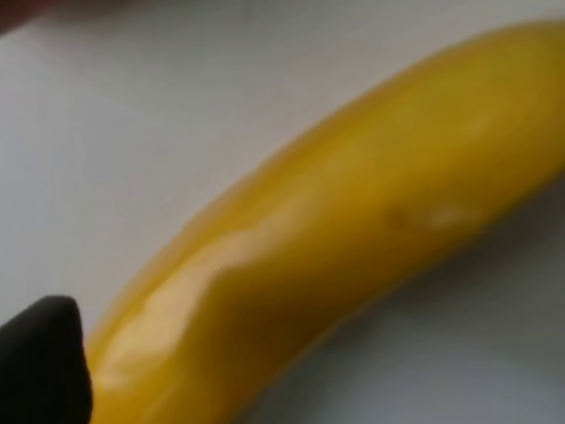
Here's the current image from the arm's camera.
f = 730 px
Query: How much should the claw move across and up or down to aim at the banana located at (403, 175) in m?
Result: right by 0.008 m and up by 0.018 m
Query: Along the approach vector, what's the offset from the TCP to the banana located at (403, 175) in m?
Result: 0.019 m
